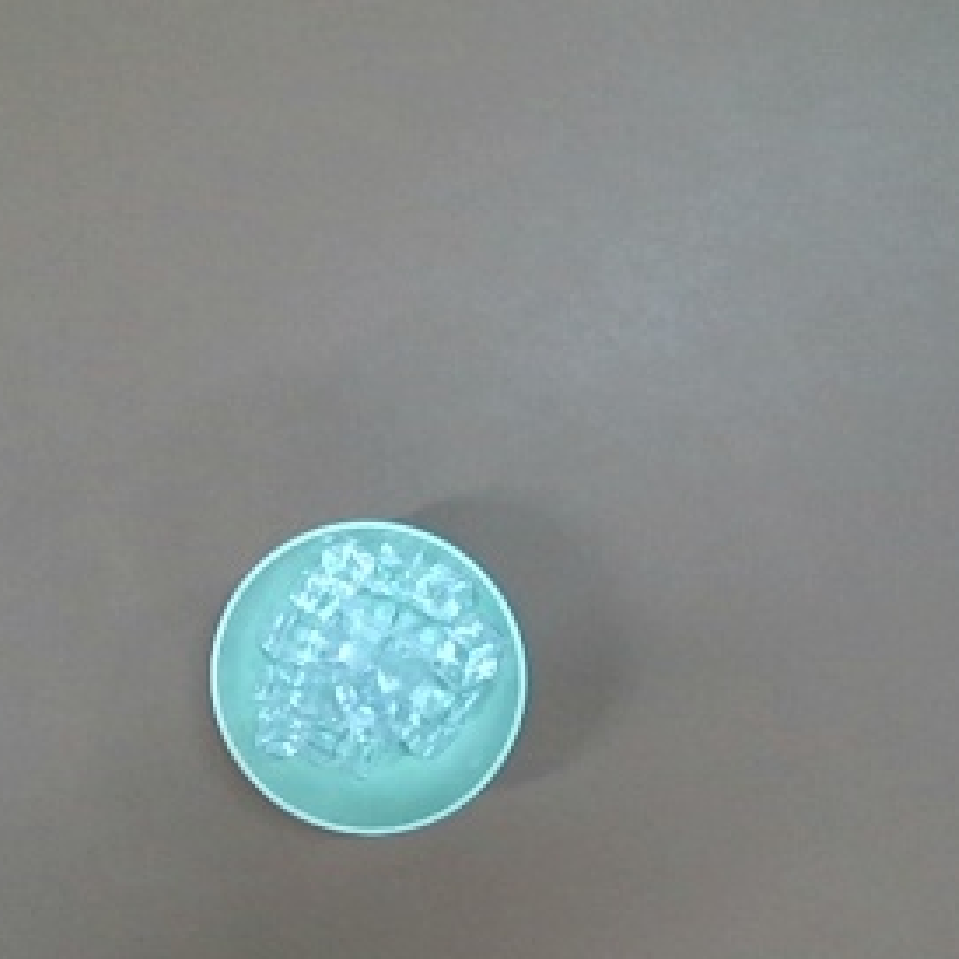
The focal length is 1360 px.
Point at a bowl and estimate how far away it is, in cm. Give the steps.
Location: (253, 754)
Edge pixels: (211, 679), (526, 679)
Apparent span = 526 - 211 = 315 px
True span ≈ 13.4 cm
Depth = focal length × true span / apparent span = 1360 × 13.4 / 315 = 57.9 cm
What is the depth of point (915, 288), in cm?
58.5
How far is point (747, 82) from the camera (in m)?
0.577
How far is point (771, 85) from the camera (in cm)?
57.6
